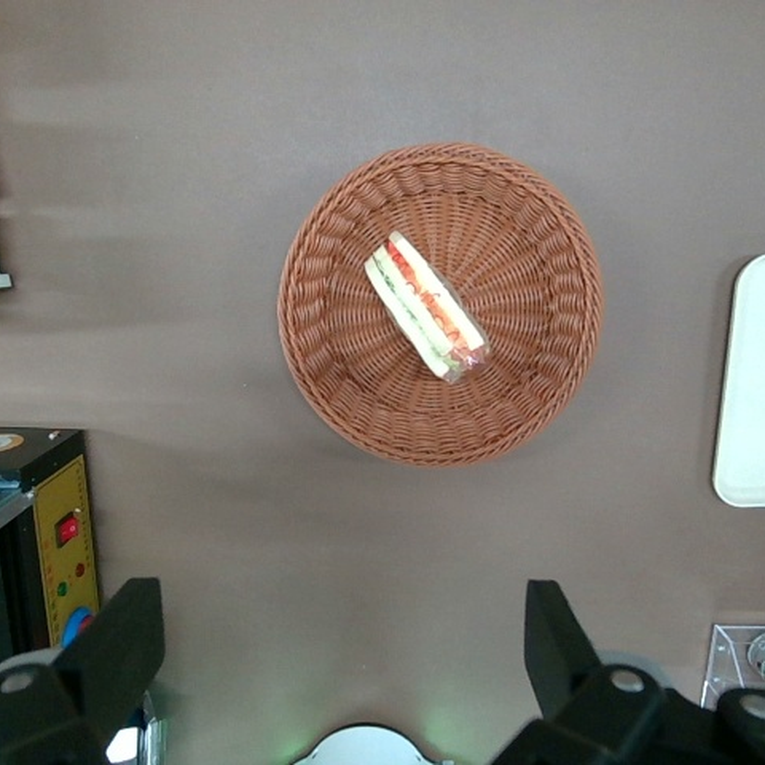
(1) In a smallest-to-largest lineup, would putting the sandwich located at 424,308 before the basket located at 359,399 be a mistake?
Solution: No
(2) If a lidar swept both from the same distance, which of the basket located at 359,399 or the sandwich located at 424,308 would it hit with fewer beams?
Solution: The sandwich
